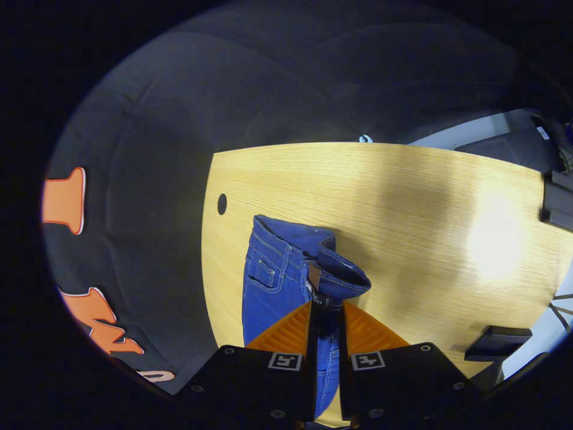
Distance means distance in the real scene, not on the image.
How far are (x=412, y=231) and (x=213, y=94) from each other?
1.800 feet

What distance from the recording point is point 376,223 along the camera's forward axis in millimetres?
177

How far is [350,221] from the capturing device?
200mm

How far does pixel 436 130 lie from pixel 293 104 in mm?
624

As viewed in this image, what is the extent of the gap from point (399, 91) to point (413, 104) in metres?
0.107

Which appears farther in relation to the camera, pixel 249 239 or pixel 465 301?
pixel 249 239

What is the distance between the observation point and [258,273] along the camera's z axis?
1.017ft

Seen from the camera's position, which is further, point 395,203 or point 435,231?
point 395,203

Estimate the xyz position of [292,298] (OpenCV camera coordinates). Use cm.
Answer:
(0.4, 13.4, 24.8)

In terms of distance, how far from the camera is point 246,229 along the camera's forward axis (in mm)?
359

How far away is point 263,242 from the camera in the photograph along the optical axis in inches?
11.85

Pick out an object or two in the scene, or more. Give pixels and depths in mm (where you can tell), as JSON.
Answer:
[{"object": "table", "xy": [416, 203], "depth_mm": 147}, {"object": "jeans", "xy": [273, 275], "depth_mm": 281}, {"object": "raised waistband", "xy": [339, 275]}]

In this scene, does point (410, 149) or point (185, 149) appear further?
point (185, 149)

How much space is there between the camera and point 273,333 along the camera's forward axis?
9.0cm

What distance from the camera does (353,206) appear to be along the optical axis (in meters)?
0.199

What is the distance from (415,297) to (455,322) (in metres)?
0.058

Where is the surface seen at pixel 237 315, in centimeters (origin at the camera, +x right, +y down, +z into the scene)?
(-13.6, 27.9, 41.0)

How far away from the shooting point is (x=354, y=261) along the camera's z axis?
194mm
